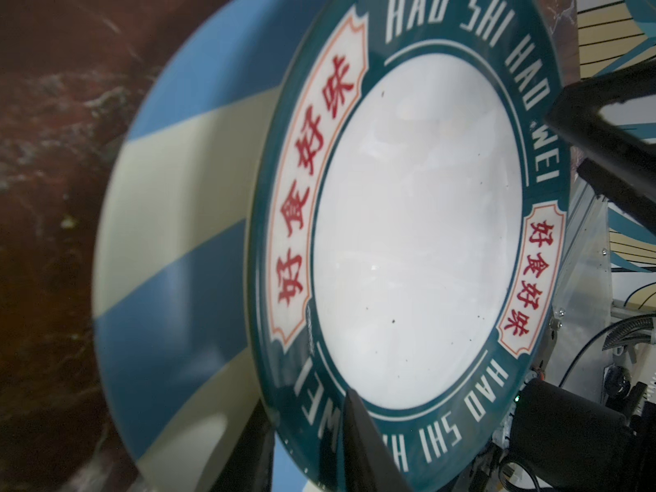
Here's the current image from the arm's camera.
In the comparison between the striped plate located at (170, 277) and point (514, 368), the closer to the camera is the striped plate located at (170, 277).
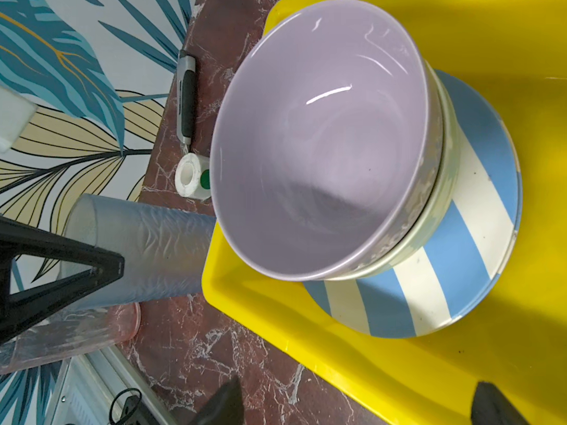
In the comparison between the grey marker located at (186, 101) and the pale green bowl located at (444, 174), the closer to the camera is the pale green bowl.
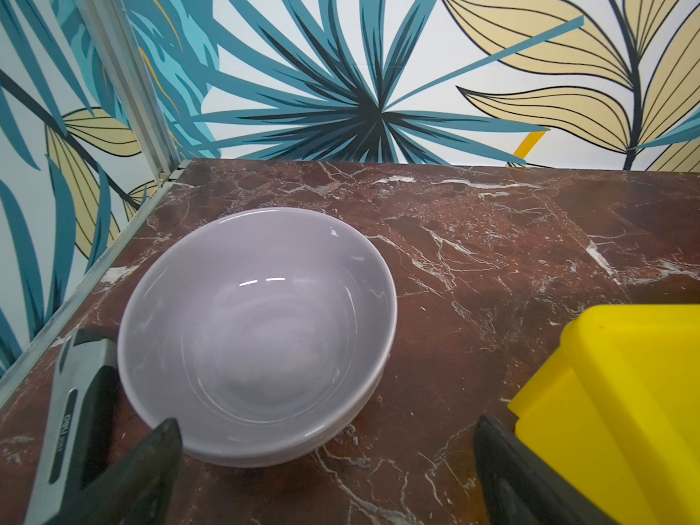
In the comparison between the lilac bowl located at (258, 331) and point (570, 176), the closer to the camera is the lilac bowl located at (258, 331).
